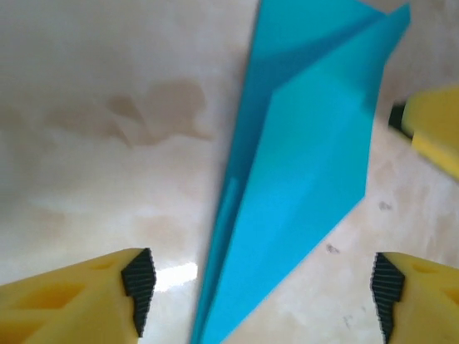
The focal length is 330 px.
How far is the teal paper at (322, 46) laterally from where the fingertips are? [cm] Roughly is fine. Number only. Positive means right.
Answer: +3
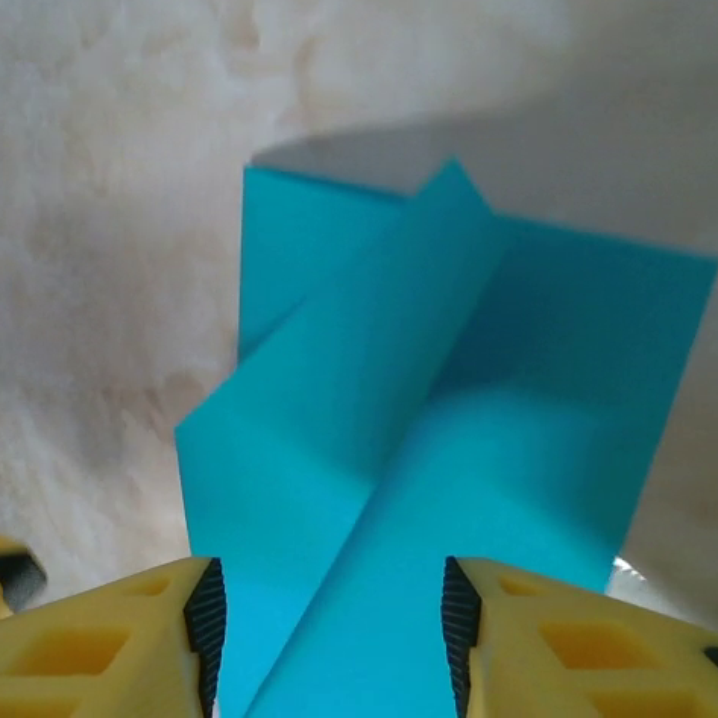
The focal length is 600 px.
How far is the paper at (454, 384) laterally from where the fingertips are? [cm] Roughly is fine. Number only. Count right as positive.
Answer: +2
